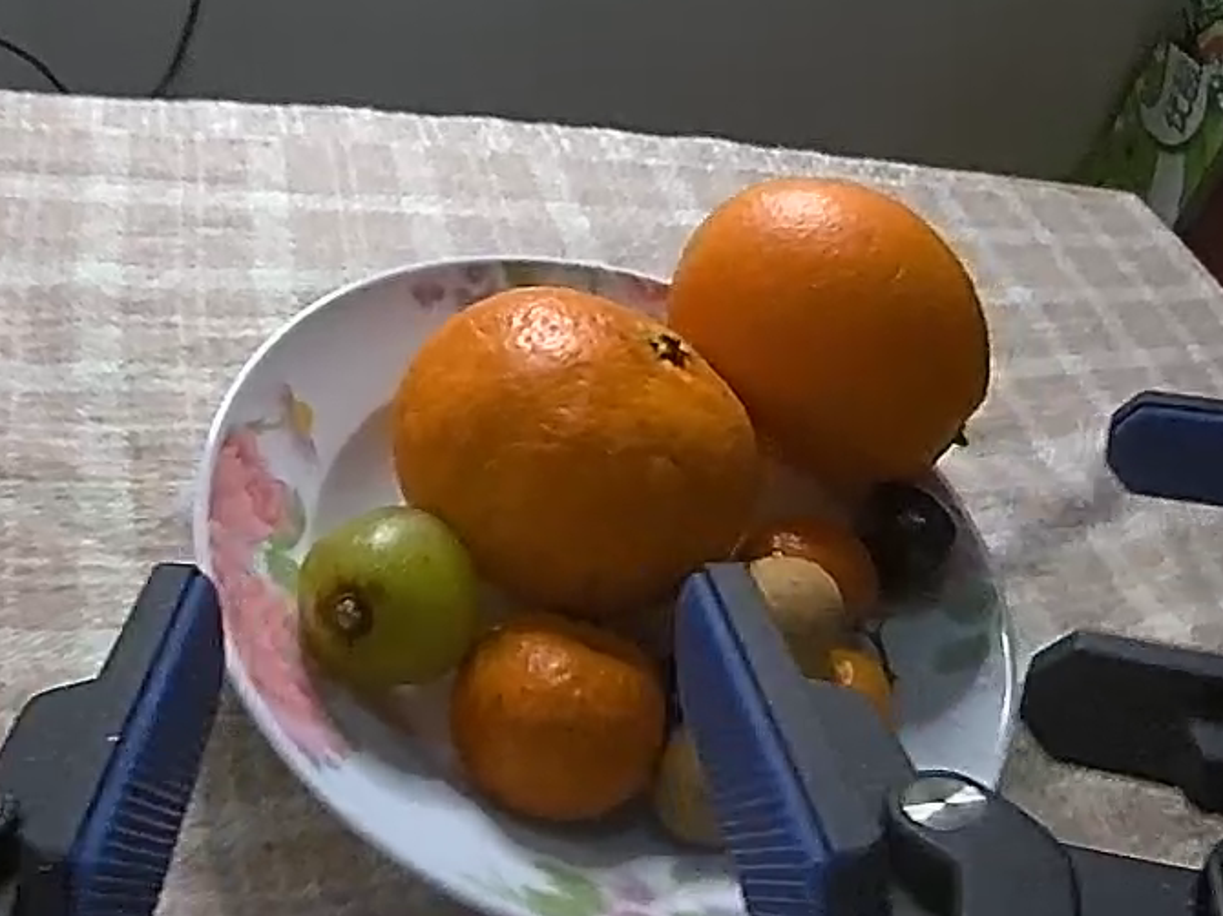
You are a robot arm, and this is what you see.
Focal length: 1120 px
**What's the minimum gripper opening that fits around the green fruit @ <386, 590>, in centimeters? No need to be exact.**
3cm

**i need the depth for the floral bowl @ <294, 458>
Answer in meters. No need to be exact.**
I'd say 0.23m.

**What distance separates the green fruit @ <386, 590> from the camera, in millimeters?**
Roughly 187mm.

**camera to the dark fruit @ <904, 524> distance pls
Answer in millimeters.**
The depth is 226mm.

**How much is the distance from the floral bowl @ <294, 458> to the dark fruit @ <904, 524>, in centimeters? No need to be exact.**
Best guess: 13cm.

